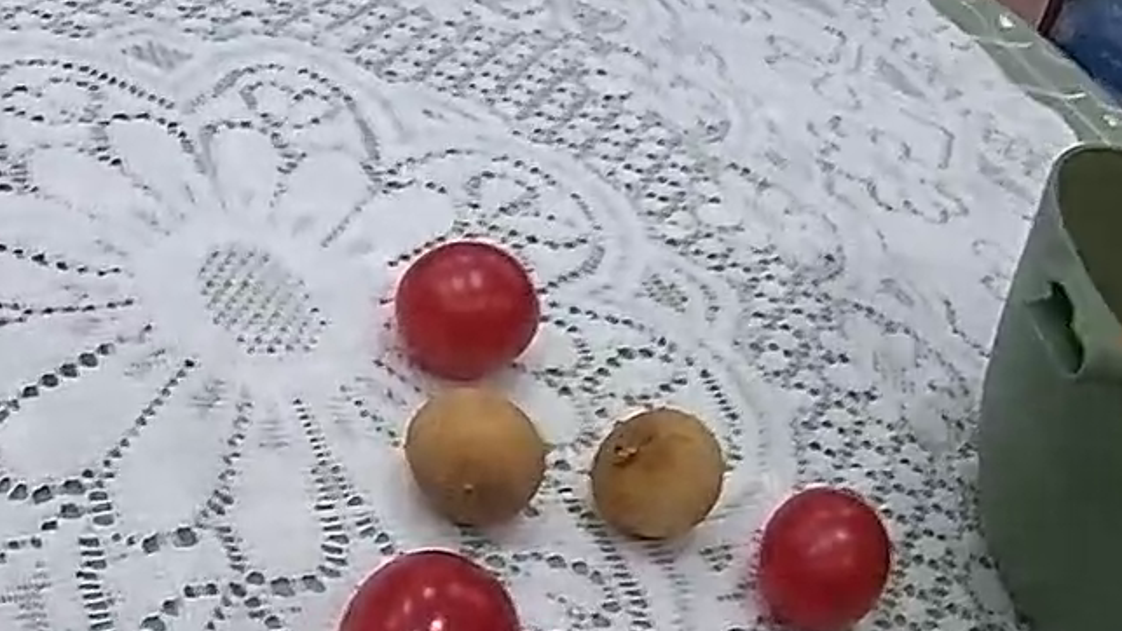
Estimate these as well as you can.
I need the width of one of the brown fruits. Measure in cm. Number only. 2.8
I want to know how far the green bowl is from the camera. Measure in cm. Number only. 24.4
